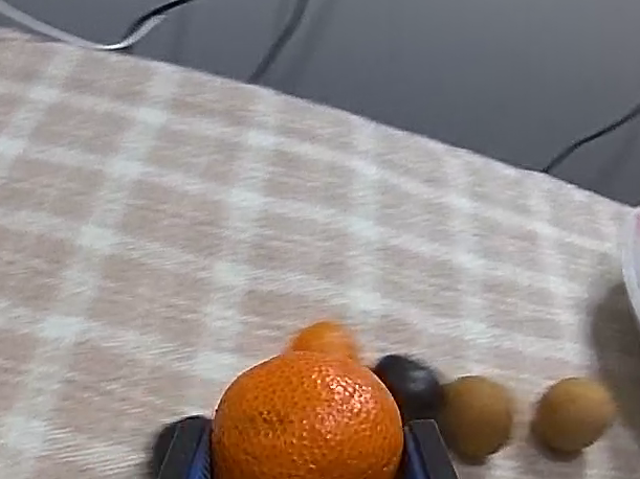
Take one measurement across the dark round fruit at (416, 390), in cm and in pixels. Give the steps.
Physical size ≈ 2.4 cm
Edge pixels: (394, 354), (435, 419)
Size in pixels = sqrt((435 - 394)^2 + (419 - 354)^2) = 77 px
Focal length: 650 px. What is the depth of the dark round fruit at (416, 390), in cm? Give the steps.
Depth = focal length * physical size / size in pixels = 650 * 2.4 / 77 = 20.3 cm
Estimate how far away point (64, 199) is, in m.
0.218
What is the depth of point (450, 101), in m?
0.475
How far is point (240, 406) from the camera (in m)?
0.109
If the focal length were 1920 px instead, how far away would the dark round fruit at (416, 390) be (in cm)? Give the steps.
Depth = focal length * physical size / size in pixels = 1920 * 2.4 / 77 = 59.8 cm
